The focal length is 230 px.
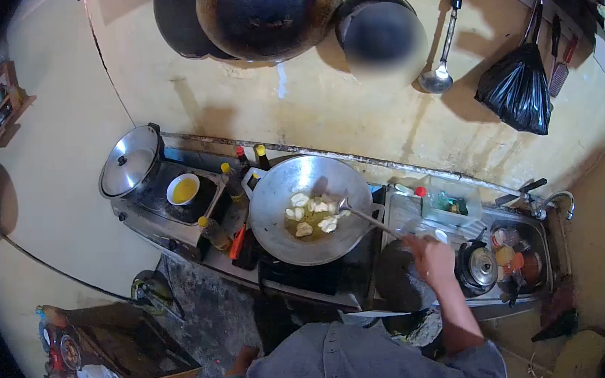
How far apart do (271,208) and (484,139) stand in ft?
2.516

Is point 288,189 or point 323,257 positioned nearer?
point 323,257

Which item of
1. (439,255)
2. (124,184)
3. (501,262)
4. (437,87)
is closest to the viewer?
(439,255)

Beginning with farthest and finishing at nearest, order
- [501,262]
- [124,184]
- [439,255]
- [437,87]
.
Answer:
[124,184]
[501,262]
[437,87]
[439,255]

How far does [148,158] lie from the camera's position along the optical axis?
858 mm

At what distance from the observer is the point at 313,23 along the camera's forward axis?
0.389 meters

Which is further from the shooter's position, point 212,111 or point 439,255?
point 212,111

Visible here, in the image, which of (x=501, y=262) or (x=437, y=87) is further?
(x=501, y=262)

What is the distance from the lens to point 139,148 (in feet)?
2.877

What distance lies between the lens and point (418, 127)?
62.1 centimetres

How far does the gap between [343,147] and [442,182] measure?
39.7 cm

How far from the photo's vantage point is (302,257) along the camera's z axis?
0.686m

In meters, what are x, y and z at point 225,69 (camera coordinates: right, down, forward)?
(-0.254, -0.379, 0.627)

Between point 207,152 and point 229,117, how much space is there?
0.849 feet

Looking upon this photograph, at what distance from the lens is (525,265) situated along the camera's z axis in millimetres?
608

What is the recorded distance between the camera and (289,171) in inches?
32.62

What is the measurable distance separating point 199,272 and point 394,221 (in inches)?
53.63

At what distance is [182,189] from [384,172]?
0.808 metres

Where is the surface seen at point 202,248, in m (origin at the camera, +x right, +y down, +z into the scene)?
(-0.400, 0.238, 0.823)

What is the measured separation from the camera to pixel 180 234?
2.622 ft

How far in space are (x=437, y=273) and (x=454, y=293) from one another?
5.6cm

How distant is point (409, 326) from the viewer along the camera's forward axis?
87.7 cm

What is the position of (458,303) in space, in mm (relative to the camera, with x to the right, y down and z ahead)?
(284, 218, 307)
